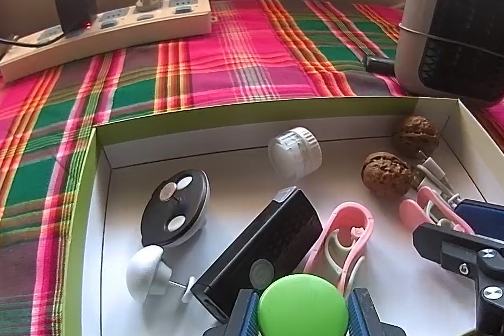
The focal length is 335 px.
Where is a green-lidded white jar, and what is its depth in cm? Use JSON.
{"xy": [302, 316], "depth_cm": 10.4}
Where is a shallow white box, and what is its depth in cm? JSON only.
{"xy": [100, 273], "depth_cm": 14.0}
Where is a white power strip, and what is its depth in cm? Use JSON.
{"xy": [107, 31], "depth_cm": 25.8}
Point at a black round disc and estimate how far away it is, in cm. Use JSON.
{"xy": [174, 207], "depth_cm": 14.7}
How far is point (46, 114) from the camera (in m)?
0.21
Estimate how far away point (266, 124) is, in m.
0.19
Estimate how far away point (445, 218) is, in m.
0.17
